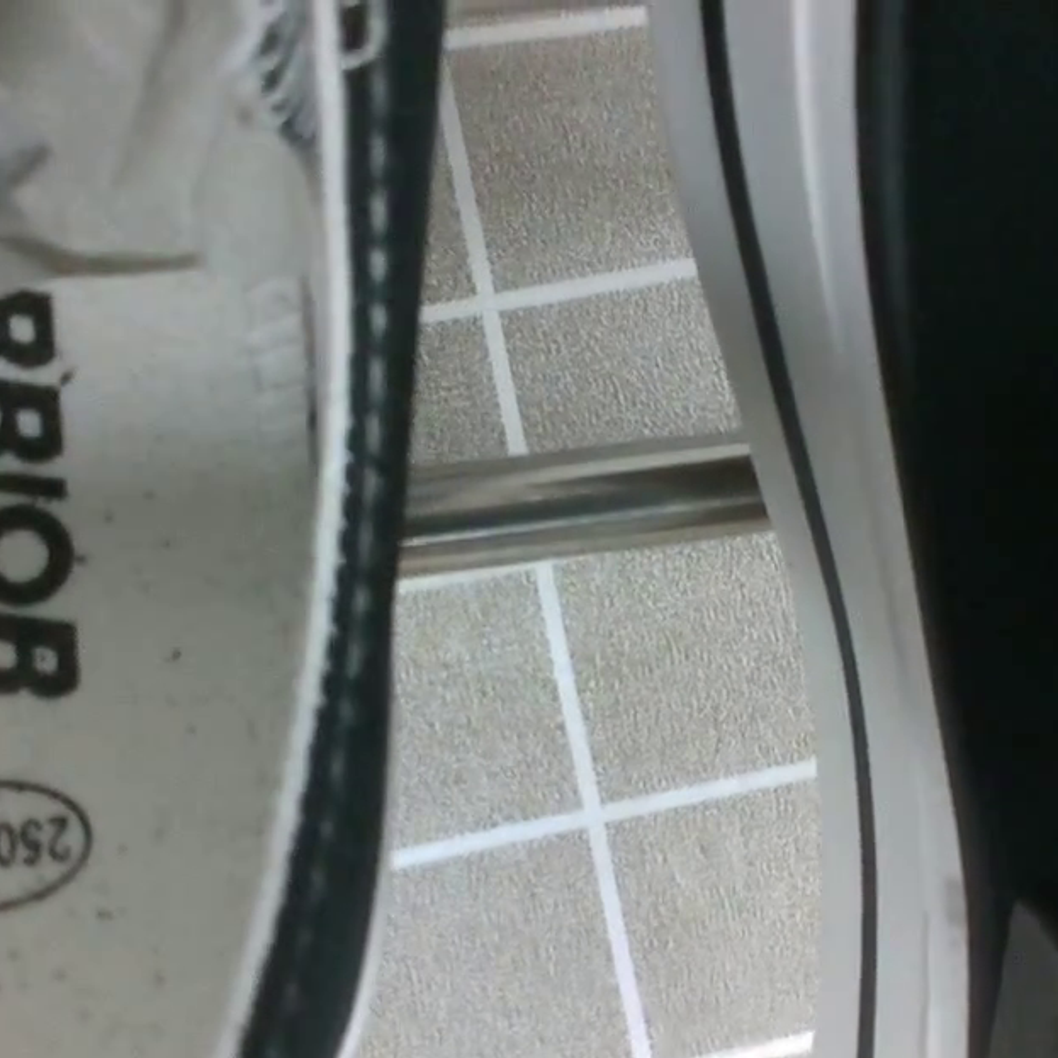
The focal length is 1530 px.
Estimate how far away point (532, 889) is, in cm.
22.9
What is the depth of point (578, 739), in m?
0.232
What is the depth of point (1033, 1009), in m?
0.113
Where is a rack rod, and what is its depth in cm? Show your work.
Pixel: (576, 501)
Edge pixels: (572, 448), (585, 555)
Apparent size = √((585 - 572)² + (555 - 448)²) = 108 px
Physical size ≈ 1.7 cm
Distance = focal length · physical size / apparent size = 1530 · 1.7 / 108 = 24.1 cm
